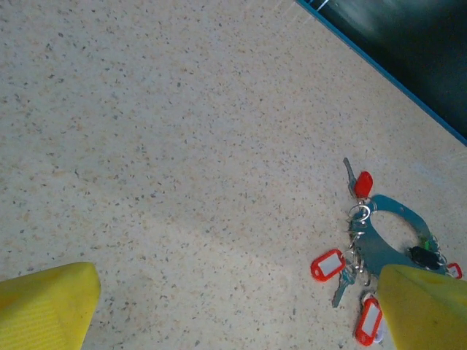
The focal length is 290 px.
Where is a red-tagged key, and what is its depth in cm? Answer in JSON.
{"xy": [330, 264], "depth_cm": 29.3}
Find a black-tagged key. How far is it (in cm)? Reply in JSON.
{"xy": [422, 257], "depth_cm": 35.8}
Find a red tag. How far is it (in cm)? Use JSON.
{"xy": [362, 189], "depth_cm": 35.1}
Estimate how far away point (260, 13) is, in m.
0.360
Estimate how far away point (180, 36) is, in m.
0.283
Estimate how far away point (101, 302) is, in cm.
18.4
